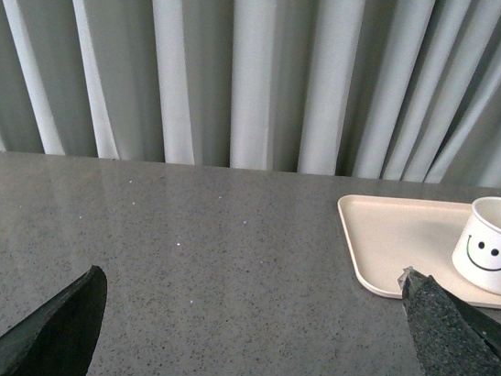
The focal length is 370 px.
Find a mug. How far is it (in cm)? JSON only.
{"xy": [486, 246], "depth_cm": 40.7}
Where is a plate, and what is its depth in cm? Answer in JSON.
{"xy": [394, 244], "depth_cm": 50.4}
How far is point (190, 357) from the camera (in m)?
0.347
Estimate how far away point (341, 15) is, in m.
0.532
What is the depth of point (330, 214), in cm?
57.0
